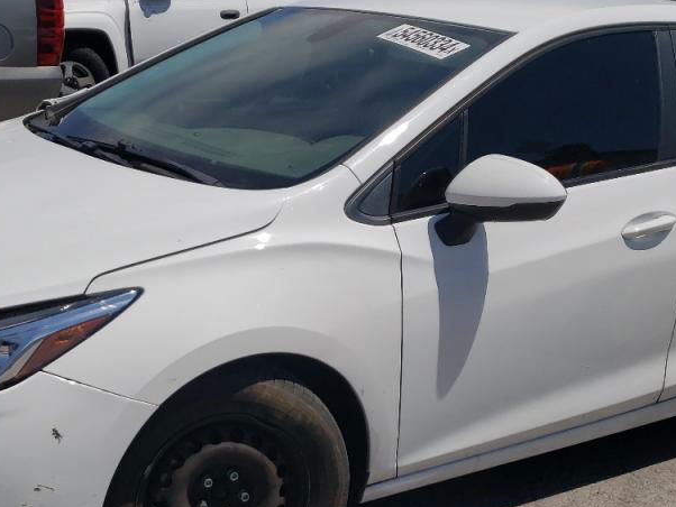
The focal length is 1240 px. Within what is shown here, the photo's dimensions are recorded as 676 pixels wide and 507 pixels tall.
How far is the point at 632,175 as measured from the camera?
159 inches

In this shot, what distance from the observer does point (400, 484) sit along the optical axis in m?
3.61

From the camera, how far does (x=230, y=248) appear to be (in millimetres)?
3195

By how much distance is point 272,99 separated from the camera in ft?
13.1

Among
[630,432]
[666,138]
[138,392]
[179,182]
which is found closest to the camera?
[138,392]

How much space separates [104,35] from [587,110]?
748cm

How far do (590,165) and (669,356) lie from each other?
0.73 m

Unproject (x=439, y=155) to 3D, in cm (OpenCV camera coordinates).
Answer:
(29, -28, 362)

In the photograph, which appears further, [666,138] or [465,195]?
[666,138]

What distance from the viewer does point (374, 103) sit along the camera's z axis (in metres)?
3.73

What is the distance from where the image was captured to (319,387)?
3403 mm

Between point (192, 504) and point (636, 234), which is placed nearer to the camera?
point (192, 504)

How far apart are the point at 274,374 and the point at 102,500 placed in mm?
562

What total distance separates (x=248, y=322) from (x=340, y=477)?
0.56 meters

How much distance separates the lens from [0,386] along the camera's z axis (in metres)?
2.84

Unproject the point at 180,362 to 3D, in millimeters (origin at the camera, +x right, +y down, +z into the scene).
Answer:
(-384, 266, 2999)

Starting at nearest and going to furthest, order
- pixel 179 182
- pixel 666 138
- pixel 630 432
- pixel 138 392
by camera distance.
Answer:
pixel 138 392, pixel 179 182, pixel 666 138, pixel 630 432

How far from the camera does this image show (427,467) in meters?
3.65

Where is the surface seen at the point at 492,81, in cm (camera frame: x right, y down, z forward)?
(46, -51, 376)

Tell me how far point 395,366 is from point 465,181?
21.5 inches

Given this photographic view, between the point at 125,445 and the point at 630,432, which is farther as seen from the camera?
the point at 630,432

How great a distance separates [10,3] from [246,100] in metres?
3.37

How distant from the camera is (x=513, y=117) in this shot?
381 centimetres
